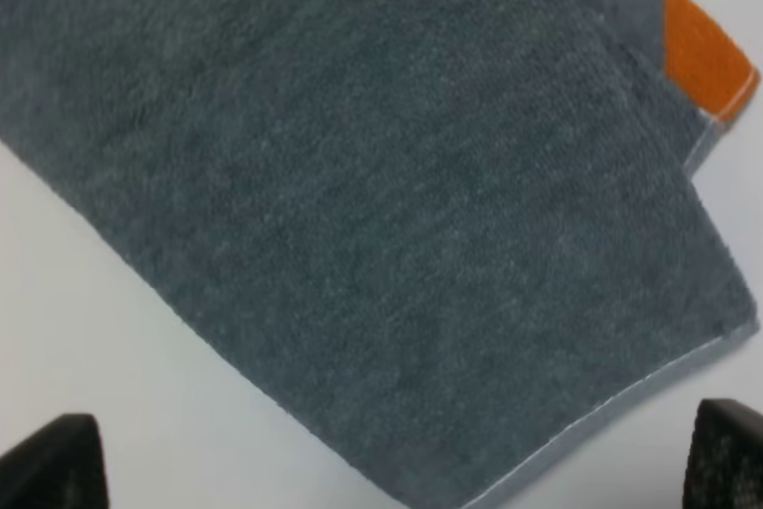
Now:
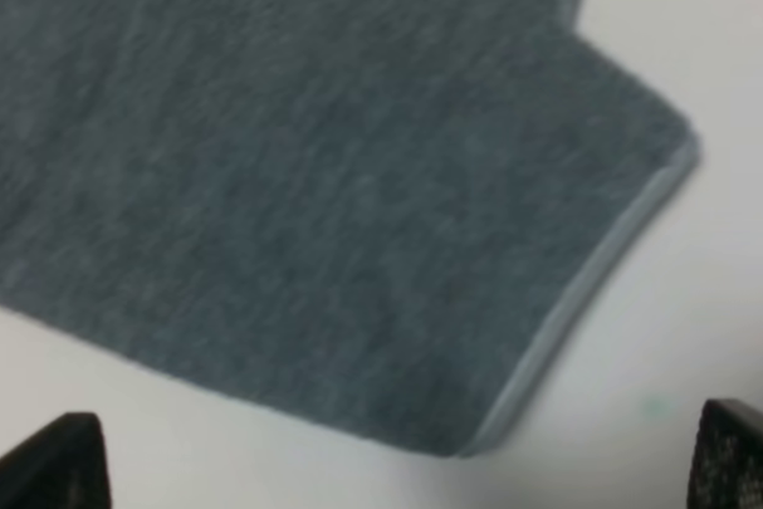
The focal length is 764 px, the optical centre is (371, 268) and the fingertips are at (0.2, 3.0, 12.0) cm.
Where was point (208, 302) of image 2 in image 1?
[270, 281]
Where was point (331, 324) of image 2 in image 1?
[371, 349]
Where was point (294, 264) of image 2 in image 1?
[362, 281]
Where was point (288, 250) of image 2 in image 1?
[362, 266]
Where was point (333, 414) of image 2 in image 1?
[337, 432]
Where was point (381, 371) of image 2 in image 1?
[399, 411]
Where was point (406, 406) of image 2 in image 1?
[408, 453]
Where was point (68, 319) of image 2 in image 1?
[129, 241]
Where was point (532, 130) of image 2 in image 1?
[620, 254]
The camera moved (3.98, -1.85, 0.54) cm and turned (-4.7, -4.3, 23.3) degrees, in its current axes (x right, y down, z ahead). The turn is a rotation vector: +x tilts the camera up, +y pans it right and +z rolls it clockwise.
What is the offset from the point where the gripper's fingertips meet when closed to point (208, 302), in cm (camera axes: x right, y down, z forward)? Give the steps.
Match in image 1: (270, 281)
Lens distortion: small
Corrected for the turn = (270, 281) rotated by (4.7, 4.3, -23.3) degrees = (327, 247)
Shift in x = 327 - 208 = 119 px
Pixels from centre = 327 - 371 = -44 px
Depth = (focal length · move right - pixels from centre · move ahead) / shift = (764 · 3.98 - (-44) · 0.54) / 119 = (3040.72 - (-23.76)) / 119 = 3064.48 / 119 = 25.8 cm
Right of the camera = (x - centre x) · depth / focal length = (208 - 371) · 25.8 / 764 = -5.5 cm
Down from the camera = (y - centre y) · depth / focal length = (302 - 268) · 25.8 / 764 = 1.1 cm
From the fingertips = (right, down, depth) - fingertips = (-5.5, 1.1, 25.8) - (0.2, 3.0, 12.0) = (-5.7, -1.9, 13.8) cm
Between the fingers? no
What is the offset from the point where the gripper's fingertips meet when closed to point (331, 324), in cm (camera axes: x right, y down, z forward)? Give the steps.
Match in image 1: (371, 349)
Lens distortion: small
Corrected for the turn = (371, 349) rotated by (4.7, 4.3, -23.3) degrees = (446, 270)
Shift in x = 446 - 331 = 115 px
Pixels from centre = 446 - 371 = 75 px
Depth = (focal length · move right - pixels from centre · move ahead) / shift = (764 · 3.98 - 75 · 0.54) / 115 = (3040.72 - 40.5) / 115 = 3000.22 / 115 = 26.1 cm
Right of the camera = (x - centre x) · depth / focal length = (331 - 371) · 26.1 / 764 = -1.4 cm
Down from the camera = (y - centre y) · depth / focal length = (324 - 268) · 26.1 / 764 = 1.9 cm
From the fingertips = (right, down, depth) - fingertips = (-1.4, 1.9, 26.1) - (0.2, 3.0, 12.0) = (-1.6, -1.1, 14.1) cm
Between the fingers? no
